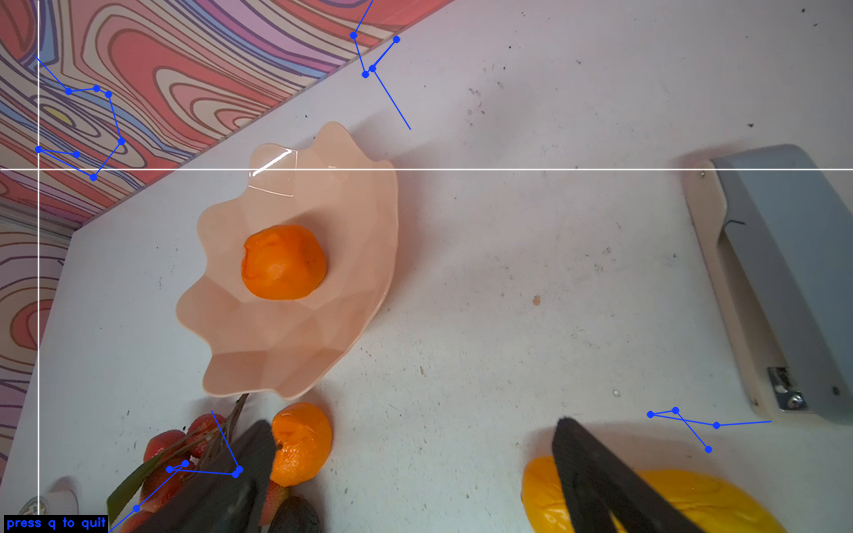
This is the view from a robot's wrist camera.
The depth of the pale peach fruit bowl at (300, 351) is 28 cm.
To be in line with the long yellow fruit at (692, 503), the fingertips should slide 14 cm to the right.
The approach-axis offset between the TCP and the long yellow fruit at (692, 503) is 2 cm.
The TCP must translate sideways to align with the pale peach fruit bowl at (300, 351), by 10 cm to the left.
